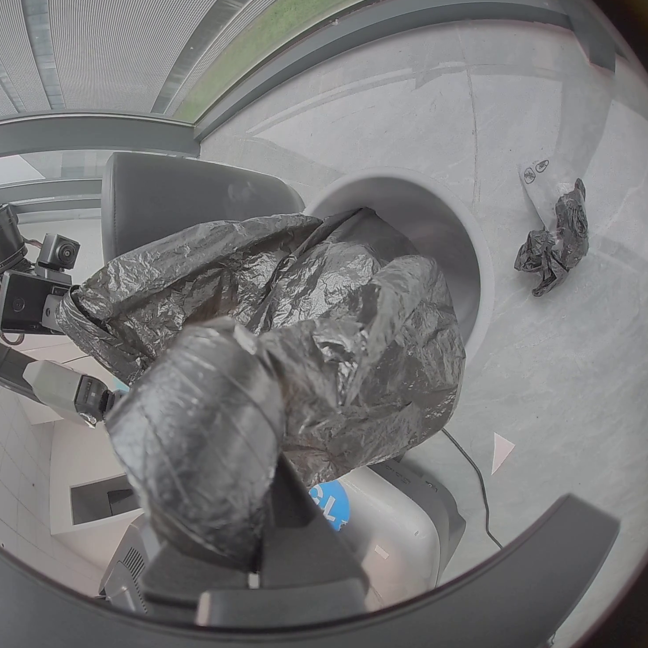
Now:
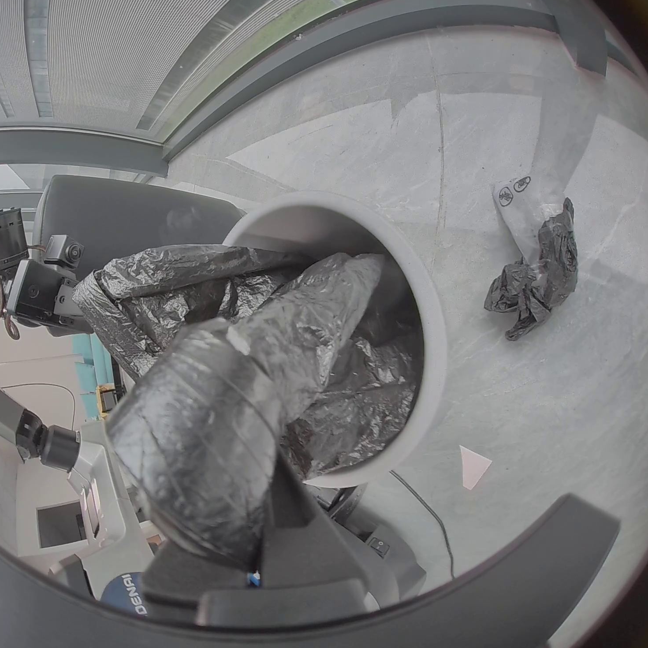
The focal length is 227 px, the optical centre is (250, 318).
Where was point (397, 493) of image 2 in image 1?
[439, 444]
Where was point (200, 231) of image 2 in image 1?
[257, 203]
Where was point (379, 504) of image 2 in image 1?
[423, 456]
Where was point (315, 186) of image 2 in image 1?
[361, 162]
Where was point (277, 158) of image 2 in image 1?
[320, 136]
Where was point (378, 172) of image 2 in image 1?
[419, 150]
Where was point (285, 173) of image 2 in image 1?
[330, 149]
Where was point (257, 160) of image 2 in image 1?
[300, 137]
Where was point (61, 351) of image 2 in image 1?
hidden
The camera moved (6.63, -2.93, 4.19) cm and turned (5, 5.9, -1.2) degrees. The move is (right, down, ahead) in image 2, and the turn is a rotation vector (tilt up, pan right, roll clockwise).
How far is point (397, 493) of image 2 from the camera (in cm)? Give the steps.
In image 1: (439, 444)
Lens distortion: too large to triangulate
Estimated depth ≈ 28.9 cm
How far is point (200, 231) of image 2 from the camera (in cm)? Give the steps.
In image 1: (257, 203)
Lens distortion: too large to triangulate
Estimated depth ≈ 40.0 cm
